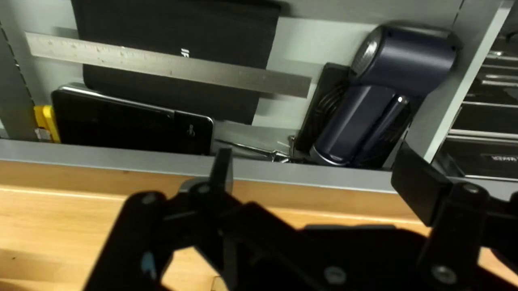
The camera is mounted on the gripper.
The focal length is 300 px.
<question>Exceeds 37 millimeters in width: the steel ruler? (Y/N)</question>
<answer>N.</answer>
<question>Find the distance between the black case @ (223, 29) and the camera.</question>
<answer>302 millimeters.</answer>
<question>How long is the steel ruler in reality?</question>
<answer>310 millimeters.</answer>
